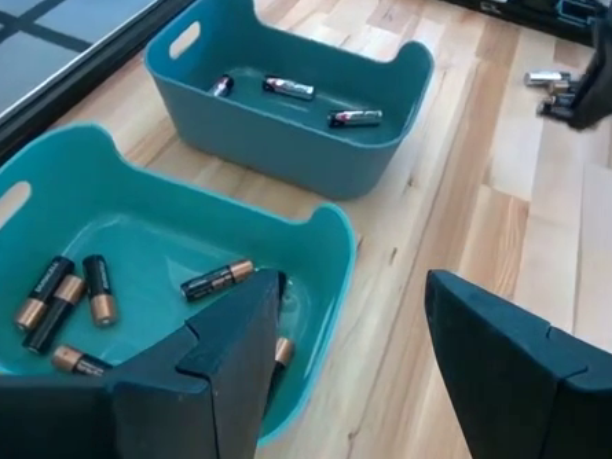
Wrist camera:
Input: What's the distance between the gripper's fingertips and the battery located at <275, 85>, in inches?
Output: 13.8 inches
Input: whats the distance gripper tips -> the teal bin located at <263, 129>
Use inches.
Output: 8.9 inches
